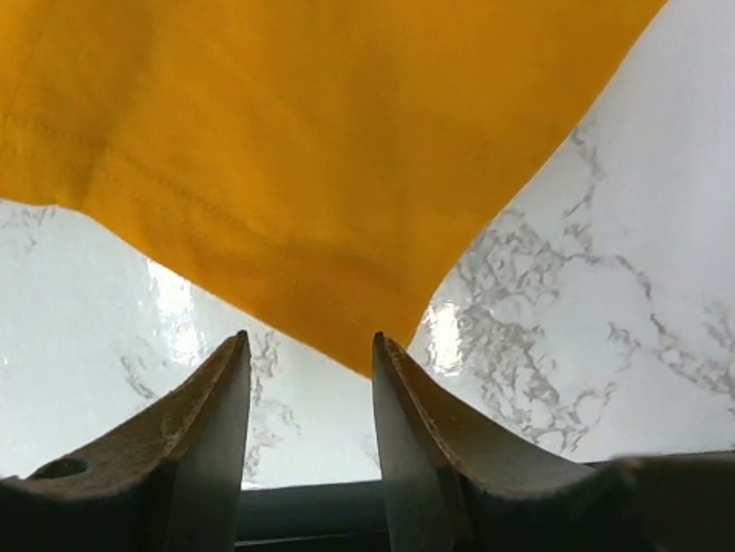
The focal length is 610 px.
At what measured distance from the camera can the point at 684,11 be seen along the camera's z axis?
6.09 inches

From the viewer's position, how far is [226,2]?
0.476ft

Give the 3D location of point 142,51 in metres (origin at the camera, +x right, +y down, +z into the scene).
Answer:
(-0.057, -0.057, 0.148)

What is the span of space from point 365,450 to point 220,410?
0.345 ft

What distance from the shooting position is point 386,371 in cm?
12.0

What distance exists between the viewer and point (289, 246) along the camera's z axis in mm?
167

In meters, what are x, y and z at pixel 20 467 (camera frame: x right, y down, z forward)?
(-0.117, 0.065, 0.194)

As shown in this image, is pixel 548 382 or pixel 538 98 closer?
pixel 538 98

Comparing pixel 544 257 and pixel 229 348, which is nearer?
pixel 229 348

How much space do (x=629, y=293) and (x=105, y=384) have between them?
0.161 m

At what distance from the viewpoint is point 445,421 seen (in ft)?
0.308

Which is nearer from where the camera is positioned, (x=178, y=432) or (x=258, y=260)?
(x=178, y=432)

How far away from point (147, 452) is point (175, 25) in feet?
0.364

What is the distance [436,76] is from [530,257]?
0.190 ft

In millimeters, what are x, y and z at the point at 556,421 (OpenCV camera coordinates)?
(59, 46, 195)

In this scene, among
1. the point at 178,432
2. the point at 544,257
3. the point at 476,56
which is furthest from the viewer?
the point at 544,257

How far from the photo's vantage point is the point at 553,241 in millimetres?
174

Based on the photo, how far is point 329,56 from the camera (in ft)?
0.495

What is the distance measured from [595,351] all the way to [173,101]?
0.141 meters

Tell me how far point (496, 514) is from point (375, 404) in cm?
9.3

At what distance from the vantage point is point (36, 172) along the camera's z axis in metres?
0.146

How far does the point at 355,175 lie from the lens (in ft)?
0.529

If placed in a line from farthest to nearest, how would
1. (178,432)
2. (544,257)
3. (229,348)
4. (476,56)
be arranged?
(544,257) → (476,56) → (229,348) → (178,432)
